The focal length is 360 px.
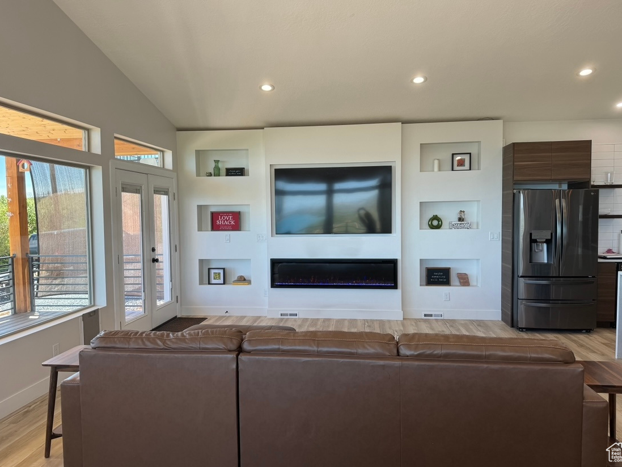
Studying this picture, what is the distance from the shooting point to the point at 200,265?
5439mm

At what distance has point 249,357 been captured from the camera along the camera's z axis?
5.54ft

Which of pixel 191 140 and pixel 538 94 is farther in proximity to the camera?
pixel 191 140

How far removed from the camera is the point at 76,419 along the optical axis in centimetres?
183

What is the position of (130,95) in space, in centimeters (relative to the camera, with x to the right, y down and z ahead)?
(-207, -159, 416)

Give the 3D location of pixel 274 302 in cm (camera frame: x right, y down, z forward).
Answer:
(-52, 98, 516)

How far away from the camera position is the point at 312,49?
3594mm

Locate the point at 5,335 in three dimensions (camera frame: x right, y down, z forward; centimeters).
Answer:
(-236, 79, 281)

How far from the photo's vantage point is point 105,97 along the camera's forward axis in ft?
12.3

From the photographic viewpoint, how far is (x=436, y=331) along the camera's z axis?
444 cm

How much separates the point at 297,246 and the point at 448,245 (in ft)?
6.81

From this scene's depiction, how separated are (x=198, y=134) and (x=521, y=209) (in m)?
4.44

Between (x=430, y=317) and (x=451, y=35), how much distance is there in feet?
11.3

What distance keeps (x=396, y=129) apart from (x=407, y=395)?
3.90 m

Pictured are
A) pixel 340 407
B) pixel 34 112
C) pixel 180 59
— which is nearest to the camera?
pixel 340 407

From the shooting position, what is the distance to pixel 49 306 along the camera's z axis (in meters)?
3.26

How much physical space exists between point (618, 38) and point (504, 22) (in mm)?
1140

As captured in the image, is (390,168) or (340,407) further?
(390,168)

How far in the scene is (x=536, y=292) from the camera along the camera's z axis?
4409 mm

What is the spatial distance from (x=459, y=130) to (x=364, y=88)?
1539 mm

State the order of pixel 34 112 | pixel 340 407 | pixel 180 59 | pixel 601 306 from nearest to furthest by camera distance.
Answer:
1. pixel 340 407
2. pixel 34 112
3. pixel 180 59
4. pixel 601 306

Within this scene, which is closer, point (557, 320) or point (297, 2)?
point (297, 2)

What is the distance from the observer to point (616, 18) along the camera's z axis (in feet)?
10.2
